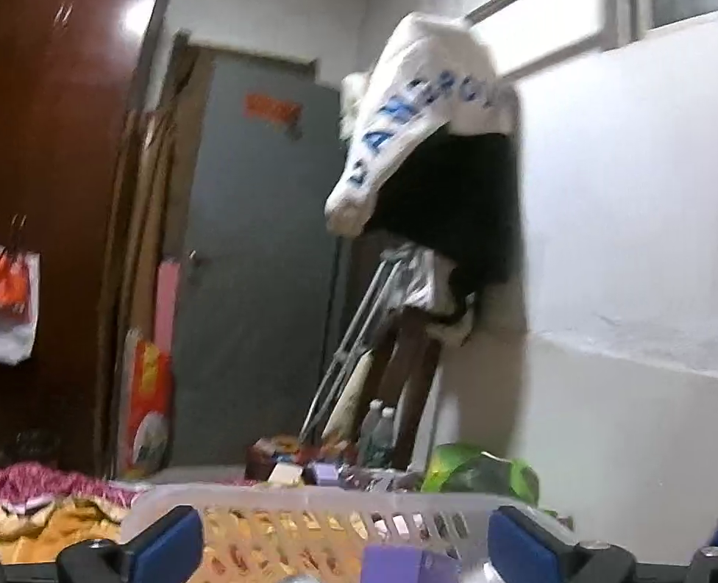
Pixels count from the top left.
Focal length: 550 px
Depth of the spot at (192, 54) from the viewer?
Depth: 2.61 meters.

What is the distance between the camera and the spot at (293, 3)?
Depth: 2.78 meters.

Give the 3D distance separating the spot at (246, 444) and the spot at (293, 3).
~2.41 meters

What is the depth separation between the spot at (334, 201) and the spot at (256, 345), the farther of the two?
by 1.41 meters

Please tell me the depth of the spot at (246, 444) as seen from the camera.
2.57 meters or so.

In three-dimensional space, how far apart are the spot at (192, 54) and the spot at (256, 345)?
Best guess: 1.58 meters.

